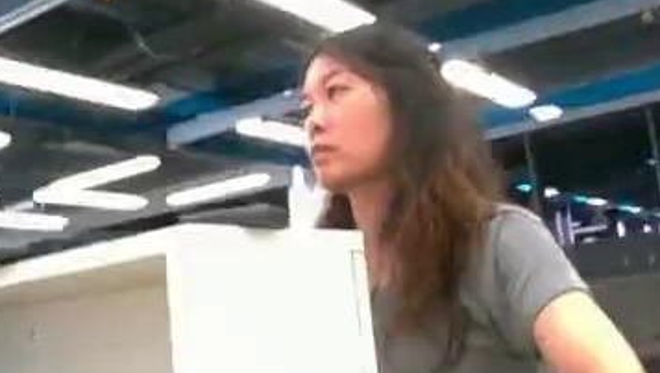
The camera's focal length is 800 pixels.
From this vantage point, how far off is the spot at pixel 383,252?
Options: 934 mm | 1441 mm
934 mm
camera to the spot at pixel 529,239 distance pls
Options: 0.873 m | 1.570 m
0.873 m
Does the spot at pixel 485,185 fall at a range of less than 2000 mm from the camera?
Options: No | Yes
Yes
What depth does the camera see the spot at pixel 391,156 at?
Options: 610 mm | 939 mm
939 mm
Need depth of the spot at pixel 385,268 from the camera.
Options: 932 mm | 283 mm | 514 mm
932 mm
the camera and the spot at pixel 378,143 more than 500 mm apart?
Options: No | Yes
Yes
